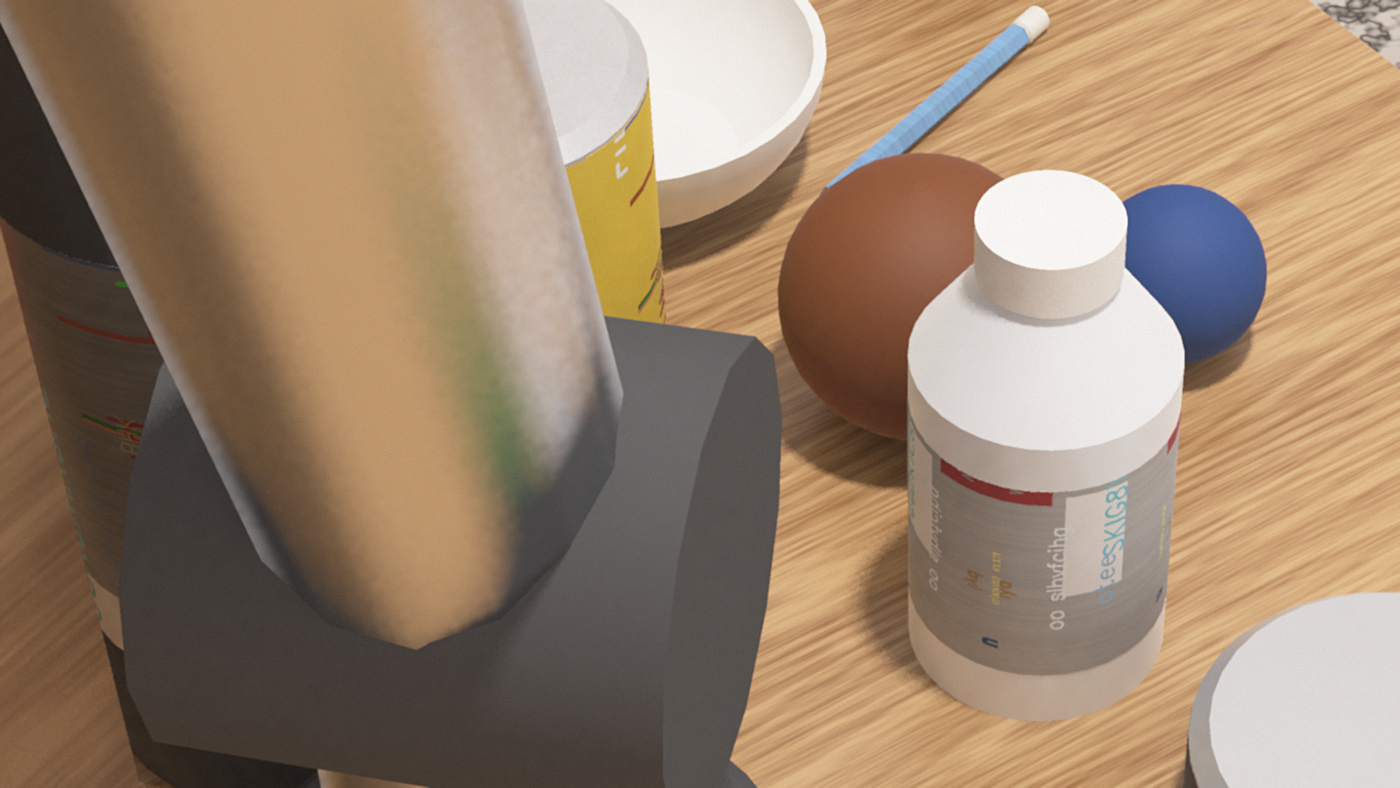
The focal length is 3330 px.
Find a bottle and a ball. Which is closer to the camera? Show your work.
Bottle: at (1042, 459), depth ~ 66.6 cm
Ball: at (1196, 264), depth ~ 77.0 cm
Comparison: 66.6 < 77.0
Closer: bottle
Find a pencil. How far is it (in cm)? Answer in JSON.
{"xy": [955, 89], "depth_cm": 86.9}
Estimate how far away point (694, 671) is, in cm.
55.4
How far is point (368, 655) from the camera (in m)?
0.54
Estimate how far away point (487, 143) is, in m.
0.45
